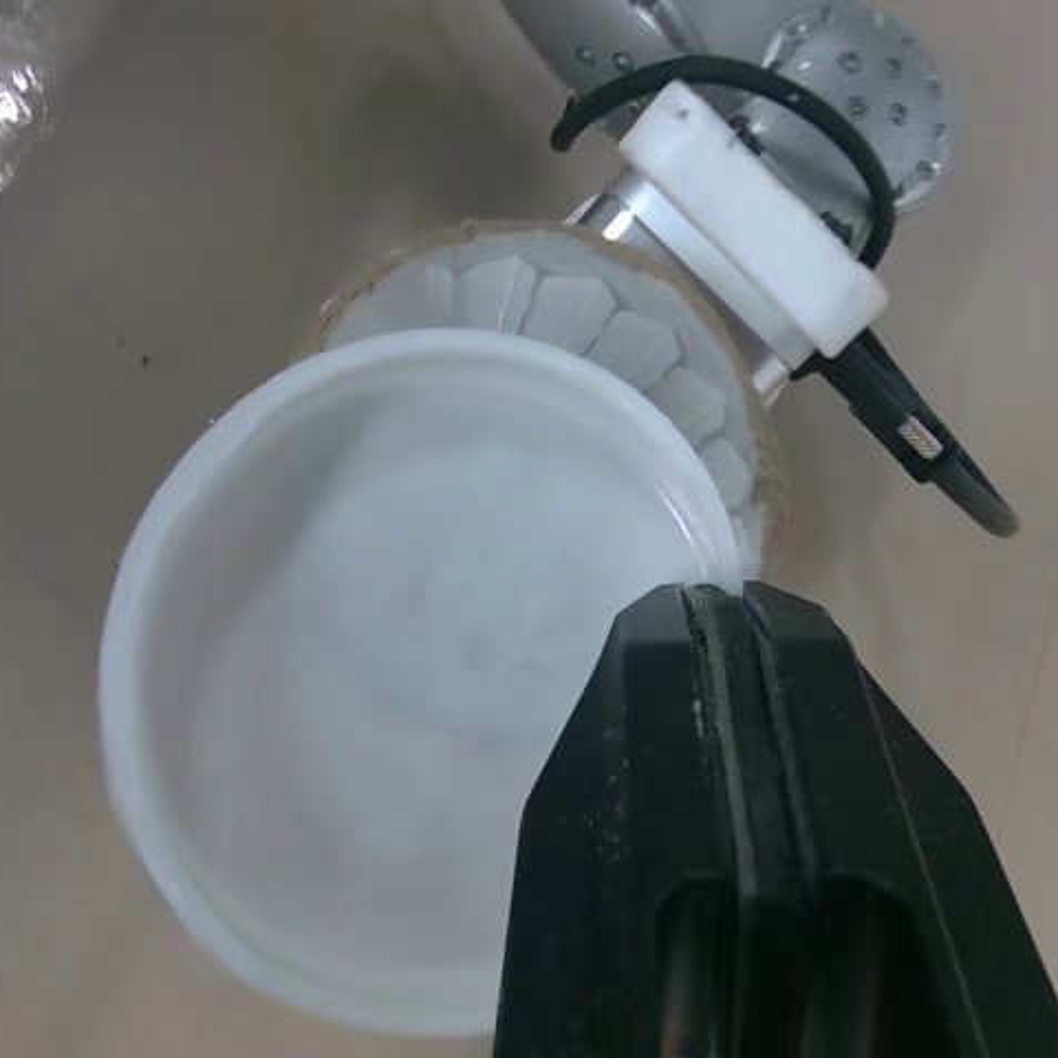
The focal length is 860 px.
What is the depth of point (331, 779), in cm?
10.3
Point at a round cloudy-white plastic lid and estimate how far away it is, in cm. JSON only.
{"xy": [380, 574], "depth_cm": 10.8}
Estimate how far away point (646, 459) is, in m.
0.104
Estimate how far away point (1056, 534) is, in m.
0.320
